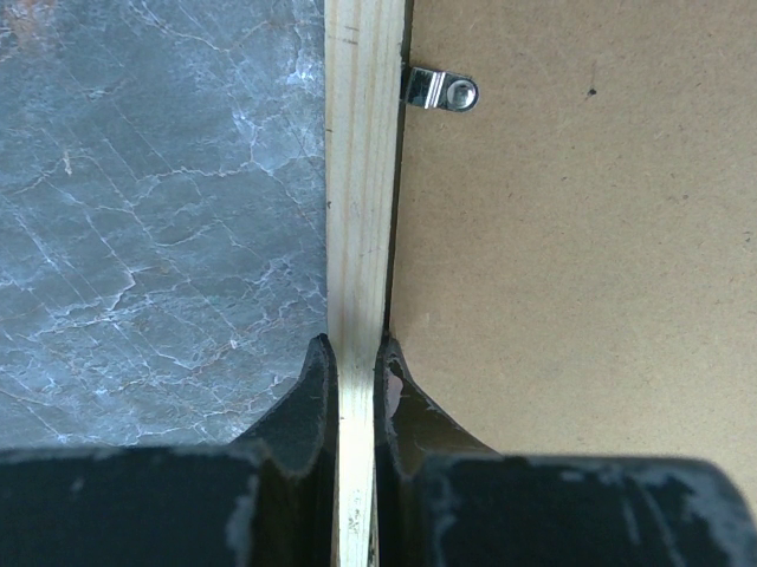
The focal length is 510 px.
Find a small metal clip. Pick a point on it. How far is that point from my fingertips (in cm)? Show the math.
Where the fingertips would meet: pixel (359, 349), depth ≈ 14.9 cm
Small metal clip: pixel (433, 89), depth ≈ 11.6 cm
Forward = object depth - fingertip depth = 11.6 - 14.9 = -3.3 cm
Right of the fingertips ≈ 1.7 cm
Down from the fingertips ≈ -6.3 cm
Distance = √(forward² + right² + down²) = √((-3.3)² + 1.7² + (-6.3)²) = 7.3 cm
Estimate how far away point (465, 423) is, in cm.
18.3
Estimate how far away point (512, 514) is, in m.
0.032
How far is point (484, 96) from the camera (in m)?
0.119
